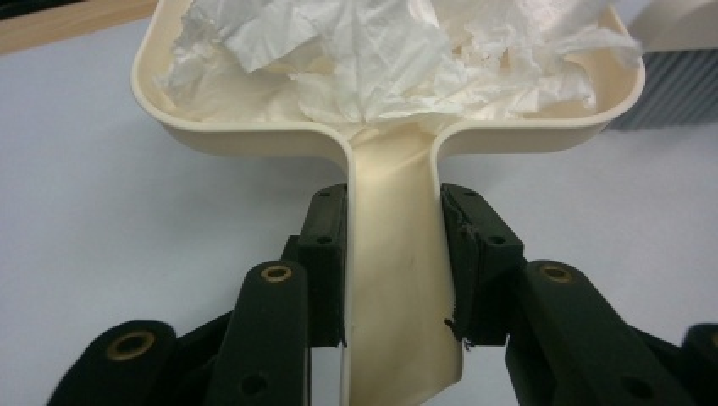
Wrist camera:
From the look of it, pixel (556, 252) is 20.0 cm from the camera.
Along the optical axis, the dustpan handle at (398, 254) lies beyond pixel (283, 383) by 4.8 cm.
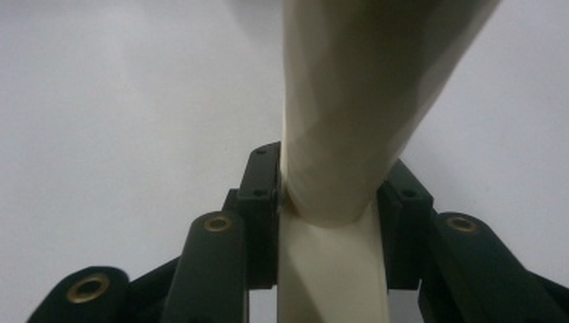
From the look of it, the brush handle at (346, 124) is 5.3 cm from the camera.
Along the optical axis, pixel (555, 68) lies beyond pixel (349, 187) by 14.9 cm.
